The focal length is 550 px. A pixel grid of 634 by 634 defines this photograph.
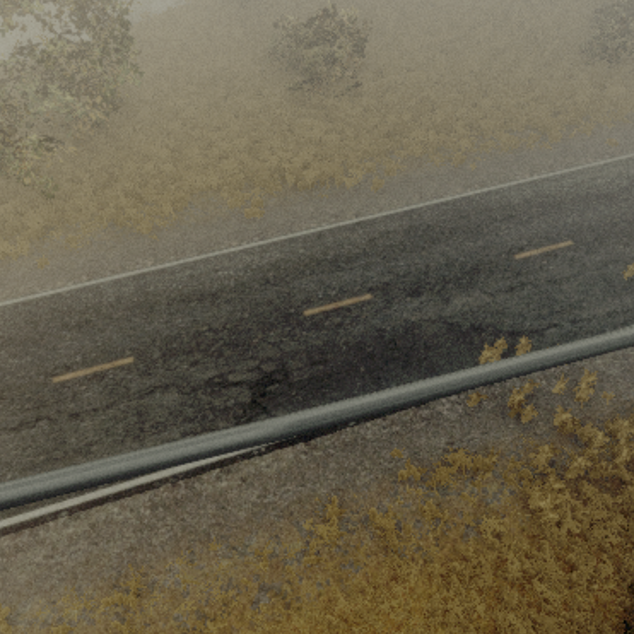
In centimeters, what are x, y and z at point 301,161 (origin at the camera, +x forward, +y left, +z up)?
(2169, 72, 603)

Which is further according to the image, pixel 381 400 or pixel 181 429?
pixel 181 429

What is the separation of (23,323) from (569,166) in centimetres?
2090

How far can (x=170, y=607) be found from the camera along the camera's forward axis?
11132 mm

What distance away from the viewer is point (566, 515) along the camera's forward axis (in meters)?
13.2

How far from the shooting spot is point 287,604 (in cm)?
1148

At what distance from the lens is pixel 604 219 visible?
2034 cm

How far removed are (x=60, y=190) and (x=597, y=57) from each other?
87.3 ft

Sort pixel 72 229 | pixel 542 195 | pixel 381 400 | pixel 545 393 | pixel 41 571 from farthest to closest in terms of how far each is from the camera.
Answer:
1. pixel 542 195
2. pixel 72 229
3. pixel 545 393
4. pixel 41 571
5. pixel 381 400

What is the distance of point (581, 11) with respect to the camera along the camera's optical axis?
110ft

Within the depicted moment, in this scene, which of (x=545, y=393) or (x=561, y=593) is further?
(x=545, y=393)

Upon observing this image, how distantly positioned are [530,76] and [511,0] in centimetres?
951

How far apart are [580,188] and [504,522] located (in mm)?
13787

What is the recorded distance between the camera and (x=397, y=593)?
11.8 m

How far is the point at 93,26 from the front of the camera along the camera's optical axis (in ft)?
57.6

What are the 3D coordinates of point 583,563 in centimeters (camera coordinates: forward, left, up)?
(1248, -577, -544)

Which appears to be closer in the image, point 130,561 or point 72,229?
point 130,561

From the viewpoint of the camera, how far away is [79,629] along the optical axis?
10674 mm

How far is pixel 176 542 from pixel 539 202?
17.0 meters

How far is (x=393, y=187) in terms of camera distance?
847 inches

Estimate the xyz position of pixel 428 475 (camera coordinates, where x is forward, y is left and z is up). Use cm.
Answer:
(1364, -265, -393)

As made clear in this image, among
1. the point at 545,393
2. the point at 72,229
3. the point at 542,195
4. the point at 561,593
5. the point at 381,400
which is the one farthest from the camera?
the point at 542,195

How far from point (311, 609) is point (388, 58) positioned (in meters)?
25.7
